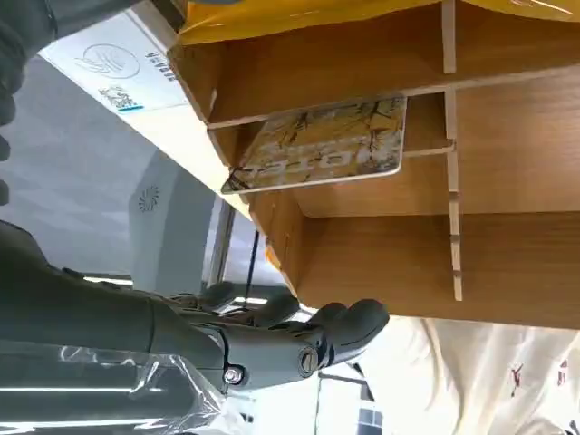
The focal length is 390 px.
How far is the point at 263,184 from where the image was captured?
0.117 meters

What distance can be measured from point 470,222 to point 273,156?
0.495 ft

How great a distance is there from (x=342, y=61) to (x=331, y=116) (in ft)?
0.085

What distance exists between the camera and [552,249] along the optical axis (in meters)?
0.211

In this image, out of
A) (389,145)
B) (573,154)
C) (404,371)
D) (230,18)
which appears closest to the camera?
(389,145)

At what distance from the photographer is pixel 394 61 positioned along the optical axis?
0.143 meters

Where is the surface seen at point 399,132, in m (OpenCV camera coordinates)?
(0.033, -0.025, 0.120)

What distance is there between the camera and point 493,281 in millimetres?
215

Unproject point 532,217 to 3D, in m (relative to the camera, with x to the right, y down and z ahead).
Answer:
(0.132, 0.000, 0.220)

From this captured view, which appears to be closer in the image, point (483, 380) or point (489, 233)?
point (489, 233)

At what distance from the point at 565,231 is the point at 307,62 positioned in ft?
0.532

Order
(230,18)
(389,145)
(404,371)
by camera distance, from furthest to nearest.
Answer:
(404,371), (230,18), (389,145)

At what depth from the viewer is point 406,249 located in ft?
0.785

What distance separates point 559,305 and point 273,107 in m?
0.171

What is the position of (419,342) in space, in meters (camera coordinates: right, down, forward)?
(0.176, 0.171, 0.545)

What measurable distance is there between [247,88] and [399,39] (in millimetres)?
63

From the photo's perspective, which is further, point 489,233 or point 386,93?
point 489,233

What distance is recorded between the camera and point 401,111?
0.429 ft

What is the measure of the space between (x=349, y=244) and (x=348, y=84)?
0.416 ft

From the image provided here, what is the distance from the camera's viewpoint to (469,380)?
57.1 centimetres

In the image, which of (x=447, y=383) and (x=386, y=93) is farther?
(x=447, y=383)

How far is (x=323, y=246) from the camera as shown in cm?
25.9

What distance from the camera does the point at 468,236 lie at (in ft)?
0.751
